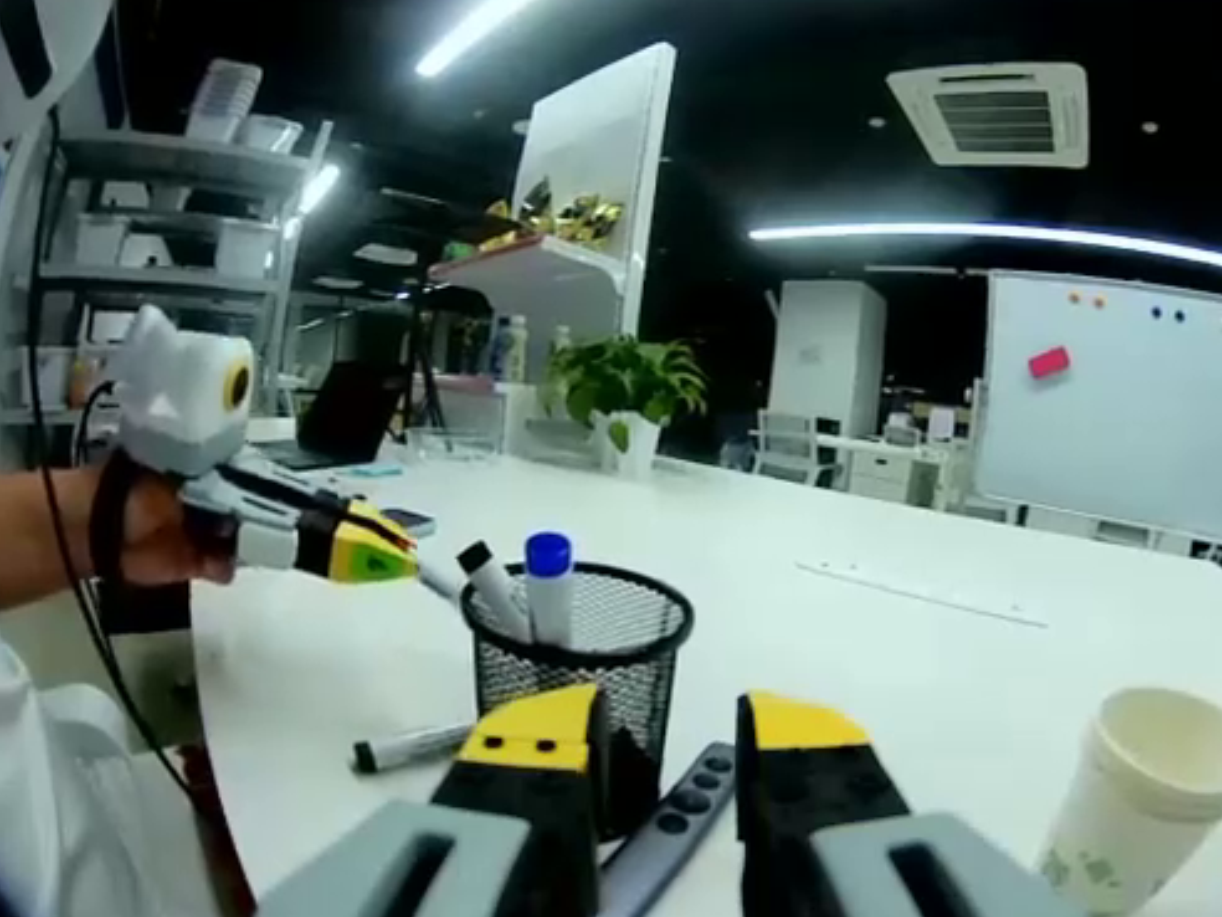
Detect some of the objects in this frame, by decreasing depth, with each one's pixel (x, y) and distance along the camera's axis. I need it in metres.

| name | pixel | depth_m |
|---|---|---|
| white office chair | [788, 446] | 3.656 |
| green potted plant | [624, 388] | 1.062 |
| red whiteboard eraser | [1054, 361] | 1.050 |
| black laptop | [351, 411] | 0.931 |
| black mesh pen holder | [629, 629] | 0.221 |
| whiteboard marker | [488, 580] | 0.177 |

